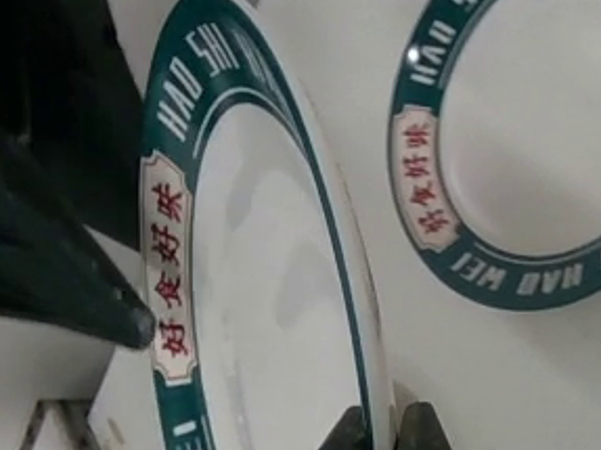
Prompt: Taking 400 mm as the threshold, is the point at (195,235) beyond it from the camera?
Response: no

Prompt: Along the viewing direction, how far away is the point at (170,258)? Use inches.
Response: The point at (170,258) sits about 10.3 in away.

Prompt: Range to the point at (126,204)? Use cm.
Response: The camera is 27.5 cm from the point at (126,204).

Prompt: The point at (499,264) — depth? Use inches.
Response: I'd estimate 13.9 in.

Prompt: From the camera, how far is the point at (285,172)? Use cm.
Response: The point at (285,172) sits about 19.6 cm away.

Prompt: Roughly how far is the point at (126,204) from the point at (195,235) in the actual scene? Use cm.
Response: Just about 3.8 cm.

